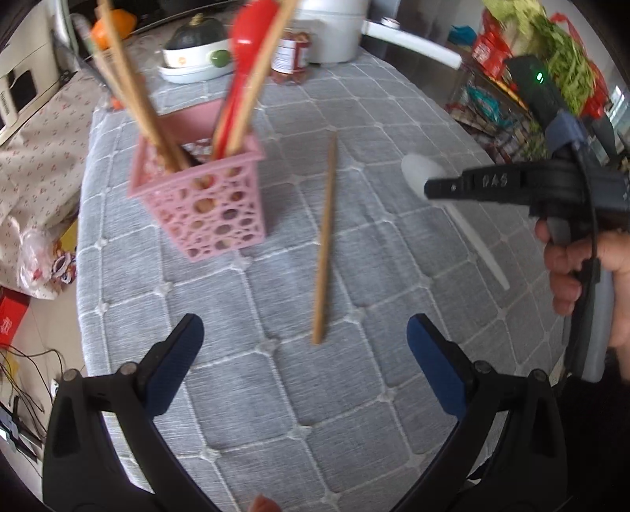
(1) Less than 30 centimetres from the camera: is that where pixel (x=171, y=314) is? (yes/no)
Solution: Yes.
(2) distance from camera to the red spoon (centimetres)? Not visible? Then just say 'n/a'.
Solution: 9.6 centimetres.
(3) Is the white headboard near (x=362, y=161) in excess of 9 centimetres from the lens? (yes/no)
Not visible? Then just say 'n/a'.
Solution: n/a
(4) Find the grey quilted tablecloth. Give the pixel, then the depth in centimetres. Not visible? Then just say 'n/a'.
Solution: (x=299, y=378), 15.6 centimetres
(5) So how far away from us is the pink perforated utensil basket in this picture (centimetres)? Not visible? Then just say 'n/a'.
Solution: 13.9 centimetres.
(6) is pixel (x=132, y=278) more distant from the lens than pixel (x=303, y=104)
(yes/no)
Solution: No.
